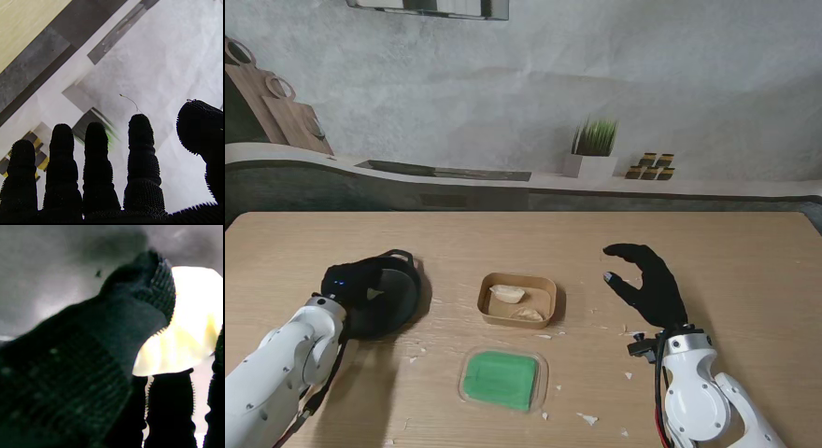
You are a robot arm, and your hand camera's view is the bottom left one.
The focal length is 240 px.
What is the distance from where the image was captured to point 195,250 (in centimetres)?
10.0

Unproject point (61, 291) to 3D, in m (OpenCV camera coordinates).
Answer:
(-0.023, -0.021, 0.122)

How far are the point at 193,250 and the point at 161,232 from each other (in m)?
0.021

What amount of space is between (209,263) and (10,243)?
8.5cm

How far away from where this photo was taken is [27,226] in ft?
0.267

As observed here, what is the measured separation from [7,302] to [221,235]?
0.102m

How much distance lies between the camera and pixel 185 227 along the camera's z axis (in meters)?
0.086

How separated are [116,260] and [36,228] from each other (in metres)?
0.033

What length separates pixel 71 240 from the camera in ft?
0.292

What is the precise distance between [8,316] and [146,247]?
0.084 meters

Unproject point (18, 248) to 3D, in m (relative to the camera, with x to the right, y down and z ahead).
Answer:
(-0.032, -0.030, 0.091)

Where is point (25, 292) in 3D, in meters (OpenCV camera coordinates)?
(-0.039, -0.020, 0.119)

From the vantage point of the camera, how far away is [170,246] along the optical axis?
0.316 feet

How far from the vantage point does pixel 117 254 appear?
0.098m

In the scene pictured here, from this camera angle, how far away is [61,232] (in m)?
0.085

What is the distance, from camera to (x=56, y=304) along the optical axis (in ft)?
0.437

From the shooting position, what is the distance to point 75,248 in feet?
0.306
